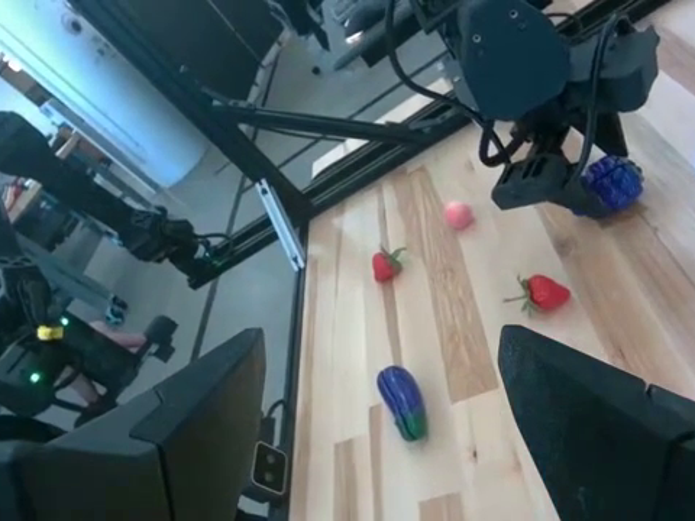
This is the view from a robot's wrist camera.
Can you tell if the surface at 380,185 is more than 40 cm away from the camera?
yes
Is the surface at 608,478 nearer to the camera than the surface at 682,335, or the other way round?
the surface at 608,478
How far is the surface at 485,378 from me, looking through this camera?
42 cm
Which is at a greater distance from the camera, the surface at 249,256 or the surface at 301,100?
the surface at 301,100
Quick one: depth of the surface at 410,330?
50 cm
